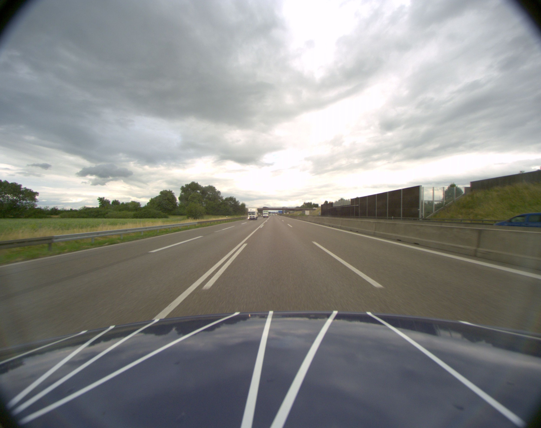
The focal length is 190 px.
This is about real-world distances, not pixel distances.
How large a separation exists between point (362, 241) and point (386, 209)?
4229cm

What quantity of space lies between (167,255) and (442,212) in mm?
46181

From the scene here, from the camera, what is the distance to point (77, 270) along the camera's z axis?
612 cm

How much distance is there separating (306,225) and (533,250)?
20.2 meters

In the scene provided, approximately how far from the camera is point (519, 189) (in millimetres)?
28078

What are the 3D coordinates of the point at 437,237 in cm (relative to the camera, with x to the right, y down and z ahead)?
(653, 85, 746)

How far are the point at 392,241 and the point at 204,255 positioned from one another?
9.46 meters

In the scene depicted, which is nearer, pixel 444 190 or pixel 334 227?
pixel 334 227

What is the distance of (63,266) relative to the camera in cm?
662

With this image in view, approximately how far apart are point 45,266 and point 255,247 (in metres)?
7.78

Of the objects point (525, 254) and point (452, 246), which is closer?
point (525, 254)

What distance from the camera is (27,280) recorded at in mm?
5215

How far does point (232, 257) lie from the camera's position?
7.47 metres

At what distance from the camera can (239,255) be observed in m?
7.74

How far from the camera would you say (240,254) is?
8.06m

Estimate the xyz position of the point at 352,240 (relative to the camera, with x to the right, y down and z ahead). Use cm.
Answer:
(462, 142, 1093)

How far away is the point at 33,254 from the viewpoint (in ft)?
30.4

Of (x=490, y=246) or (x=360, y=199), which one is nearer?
(x=490, y=246)

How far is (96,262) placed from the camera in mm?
7199

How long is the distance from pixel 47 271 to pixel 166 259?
3.34 meters

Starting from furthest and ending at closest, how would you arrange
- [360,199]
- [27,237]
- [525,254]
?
[360,199] > [27,237] > [525,254]

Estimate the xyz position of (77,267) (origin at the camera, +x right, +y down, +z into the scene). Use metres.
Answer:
(-6.71, 1.76, 6.56)

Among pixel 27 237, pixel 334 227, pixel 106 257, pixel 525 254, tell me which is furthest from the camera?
pixel 334 227
